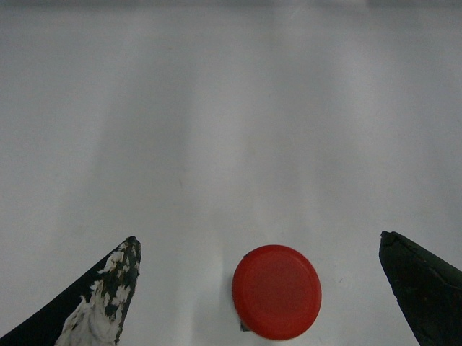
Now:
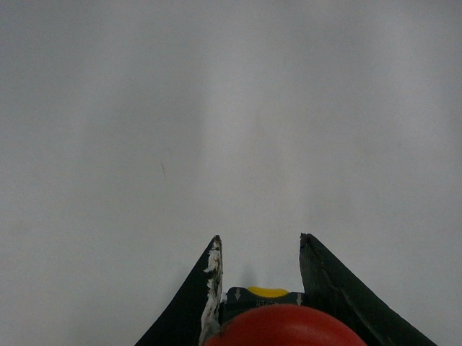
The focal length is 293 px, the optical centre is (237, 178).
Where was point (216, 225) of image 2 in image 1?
[236, 211]
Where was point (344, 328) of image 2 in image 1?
on the gripper
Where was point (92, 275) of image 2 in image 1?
[156, 248]
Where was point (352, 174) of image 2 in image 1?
[326, 172]
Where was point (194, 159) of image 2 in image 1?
[216, 169]
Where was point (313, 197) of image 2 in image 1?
[300, 190]
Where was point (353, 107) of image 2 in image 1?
[325, 126]
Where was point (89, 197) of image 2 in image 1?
[147, 198]
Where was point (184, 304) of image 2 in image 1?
on the gripper
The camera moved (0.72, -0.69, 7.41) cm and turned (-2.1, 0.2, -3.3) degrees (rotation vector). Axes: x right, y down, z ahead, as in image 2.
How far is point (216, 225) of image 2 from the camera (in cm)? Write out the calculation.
Match in image 1: (236, 211)
Lens distortion: small
Corrected for the turn = (236, 211) rotated by (2.1, -0.2, 3.3) degrees = (233, 200)
Parallax in y = 200 - 225 = -25 px
Pixels from centre = 200 - 178 = 22 px
Depth = (focal length * move down - pixels from centre * move ahead) / parallax = (293 * (-0.69) - 22 * 7.41) / (-25) = (-202.17 - 163.02) / (-25) = -365.19 / (-25) = 14.6 cm
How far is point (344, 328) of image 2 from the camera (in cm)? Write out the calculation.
Match in image 1: it moves with the camera, so can't triangulate
Depth by eye ≈ 6.8 cm
